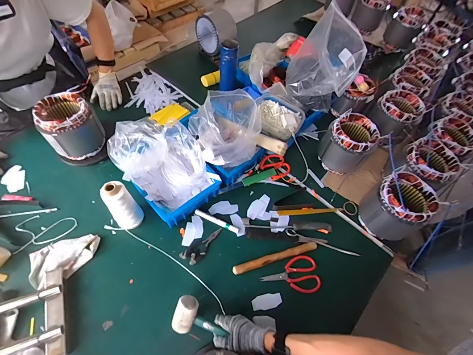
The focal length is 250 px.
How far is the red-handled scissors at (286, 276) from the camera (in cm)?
68.9
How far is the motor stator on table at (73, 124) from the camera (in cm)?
80.1
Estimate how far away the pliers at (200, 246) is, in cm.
71.5
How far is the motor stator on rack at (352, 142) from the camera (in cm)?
84.6
